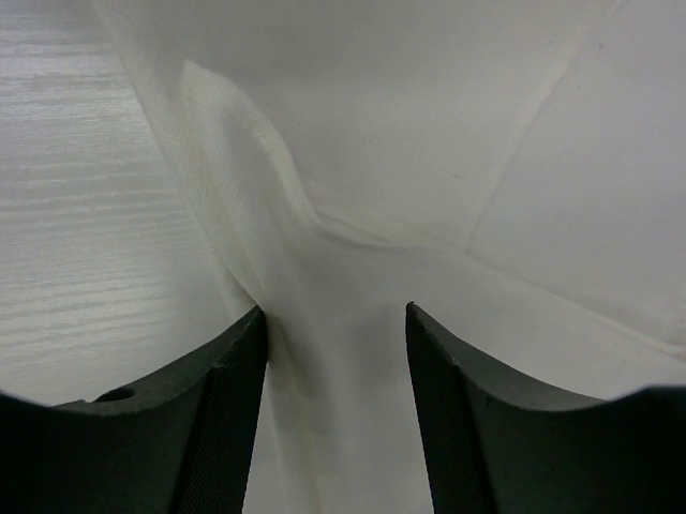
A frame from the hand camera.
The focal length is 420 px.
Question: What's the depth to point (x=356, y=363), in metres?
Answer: 0.182 metres

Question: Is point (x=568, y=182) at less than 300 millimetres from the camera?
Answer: yes

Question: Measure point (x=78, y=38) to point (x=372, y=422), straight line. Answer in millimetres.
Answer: 186 millimetres

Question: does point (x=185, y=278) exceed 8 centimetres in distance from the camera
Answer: yes

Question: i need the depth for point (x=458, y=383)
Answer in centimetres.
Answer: 8.5 centimetres

